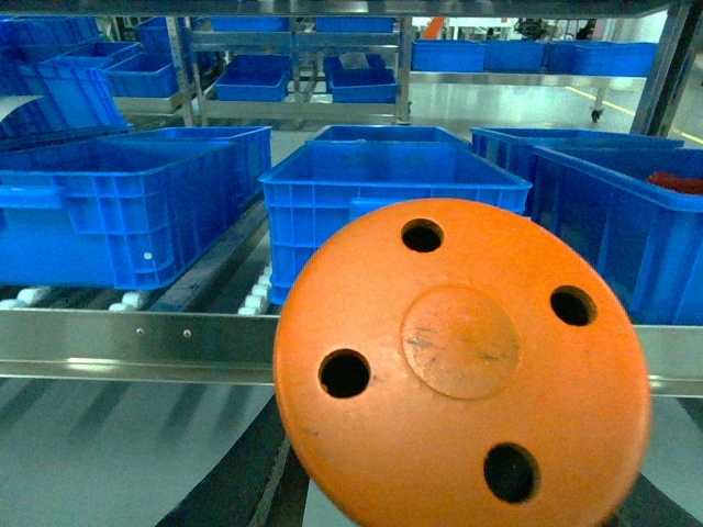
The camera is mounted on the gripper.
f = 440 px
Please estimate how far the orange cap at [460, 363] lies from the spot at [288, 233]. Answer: 48 centimeters
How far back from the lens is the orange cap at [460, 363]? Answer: 7 centimeters
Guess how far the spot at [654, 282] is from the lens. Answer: 53 centimeters
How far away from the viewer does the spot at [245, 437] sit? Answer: 8 centimeters
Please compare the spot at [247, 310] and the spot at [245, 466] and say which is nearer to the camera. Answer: the spot at [245, 466]
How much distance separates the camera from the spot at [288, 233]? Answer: 54 centimeters
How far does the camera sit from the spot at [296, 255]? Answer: 54 centimeters
